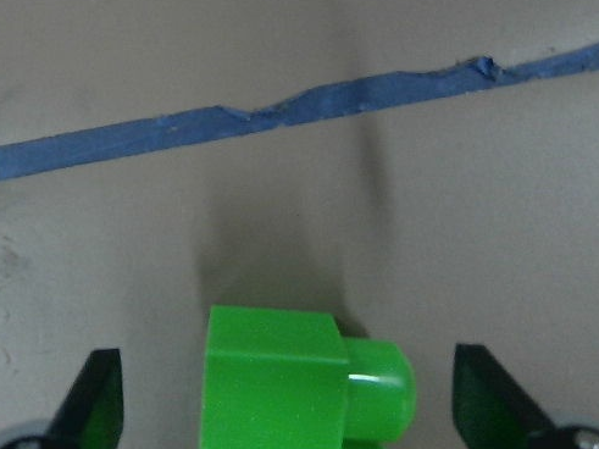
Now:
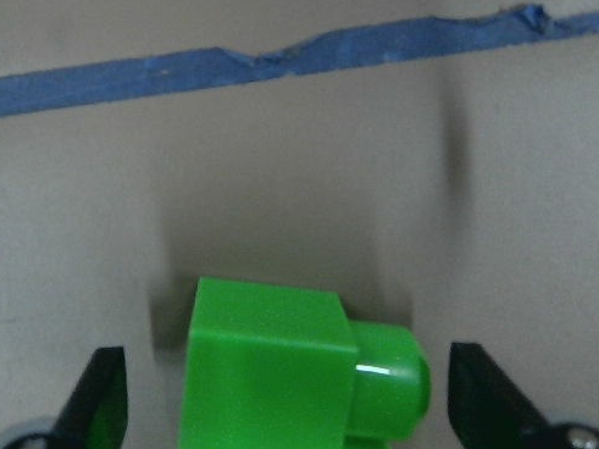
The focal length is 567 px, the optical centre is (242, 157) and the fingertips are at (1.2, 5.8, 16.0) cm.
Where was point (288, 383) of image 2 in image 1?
[291, 393]
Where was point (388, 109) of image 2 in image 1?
[366, 151]
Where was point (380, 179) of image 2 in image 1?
[362, 212]
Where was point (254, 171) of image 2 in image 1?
[254, 210]
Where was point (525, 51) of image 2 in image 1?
[481, 97]
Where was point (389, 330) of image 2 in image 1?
[378, 343]
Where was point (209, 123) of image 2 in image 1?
[214, 171]
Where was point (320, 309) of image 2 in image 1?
[316, 328]
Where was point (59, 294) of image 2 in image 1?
[88, 326]
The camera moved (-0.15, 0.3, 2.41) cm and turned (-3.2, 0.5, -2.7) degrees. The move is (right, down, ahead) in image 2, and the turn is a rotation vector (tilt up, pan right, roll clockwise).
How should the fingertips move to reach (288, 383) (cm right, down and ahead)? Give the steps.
In image 1: (291, 393)
Lens distortion: small
Without the rotation = (291, 393) rotated by (3.2, -0.5, 2.7) degrees = (275, 358)
Parallax in y = 358 − 383 = -25 px
Pixels from centre = 358 − 157 = 201 px
Depth = (focal length × move down − pixels from centre × move ahead) ÷ parallax = (567 × 0.3 − 201 × 2.41) ÷ (-25) = (170.1 − 484.41) ÷ (-25) = -314.31 ÷ (-25) = 12.6 cm
Right of the camera = (x − centre x) × depth ÷ focal length = (288 − 242) × 12.6 ÷ 567 = 1.0 cm
Down from the camera = (y − centre y) × depth ÷ focal length = (383 − 157) × 12.6 ÷ 567 = 5.0 cm
Offset = (right, down, depth) − fingertips = (1.0, 5.0, 12.6) − (1.2, 5.8, 16.0) = (-0.2, -0.8, -3.4) cm
Would closing now pinch that exact spot? maybe
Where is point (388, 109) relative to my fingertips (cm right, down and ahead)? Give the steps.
In image 1: (366, 151)
Lens distortion: small
Without the rotation = (366, 151) rotated by (3.2, -0.5, 2.7) degrees = (362, 125)
Parallax in x = 362 − 388 = -26 px
Pixels from centre = 362 − 242 = 120 px
Depth = (focal length × move right − pixels from centre × move ahead) ÷ parallax = (567 × (-0.15) − 120 × 2.41) ÷ (-26) = (-85.05 − 289.2) ÷ (-26) = -374.25 ÷ (-26) = 14.4 cm
Right of the camera = (x − centre x) × depth ÷ focal length = (388 − 242) × 14.4 ÷ 567 = 3.7 cm
Down from the camera = (y − centre y) × depth ÷ focal length = (109 − 157) × 14.4 ÷ 567 = -1.2 cm
Offset = (right, down, depth) − fingertips = (3.7, -1.2, 14.4) − (1.2, 5.8, 16.0) = (2.5, -7.0, -1.6) cm
Would closing now pinch that exact spot? no
